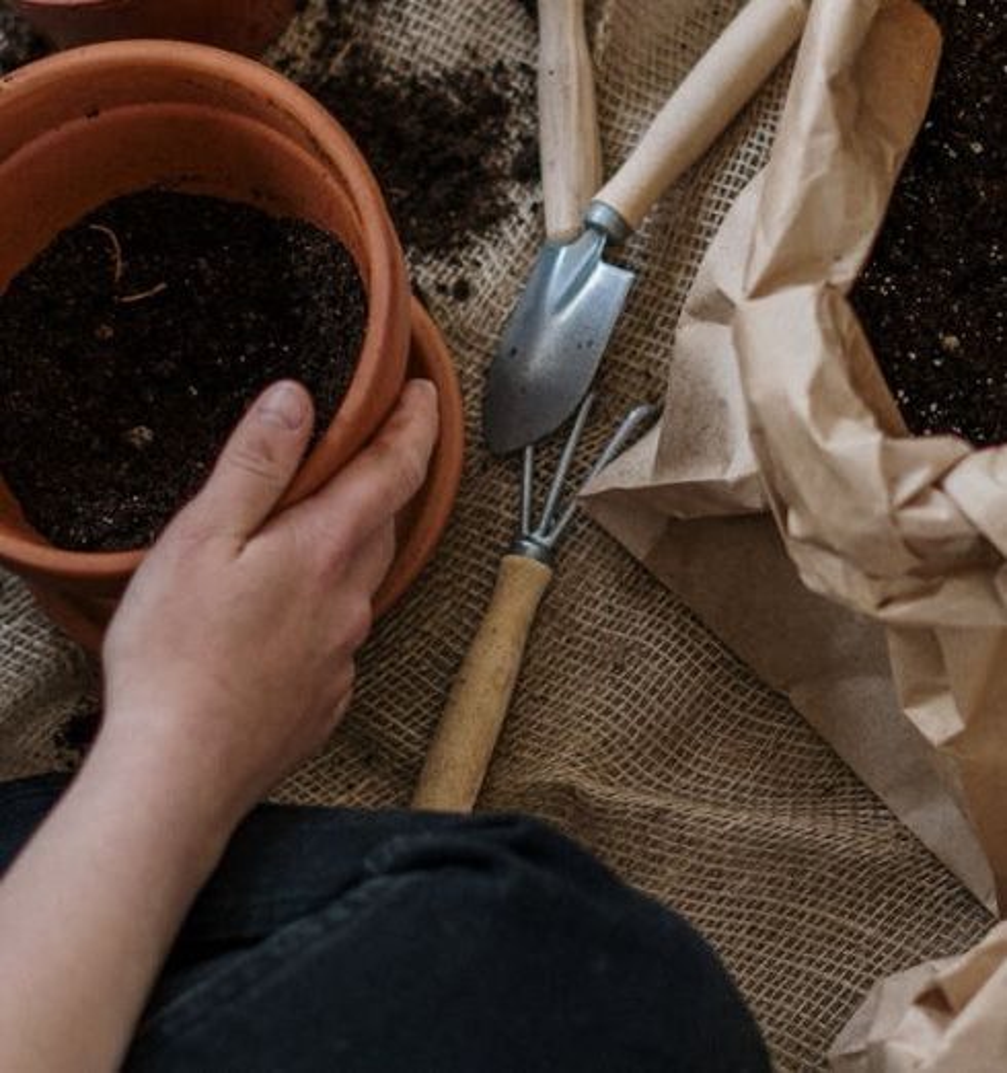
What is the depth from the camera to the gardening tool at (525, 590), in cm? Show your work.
Edge pixels: (636, 407), (447, 811)
Physical size across the view ≈ 17.7 cm
Size in pixels = sqrt((636 - 447)^2 + (811 - 407)^2) = 446 px
Focal length ≈ 2700 px
Depth = focal length * physical size / size in pixels = 2700 * 17.7 / 446 = 107.2 cm
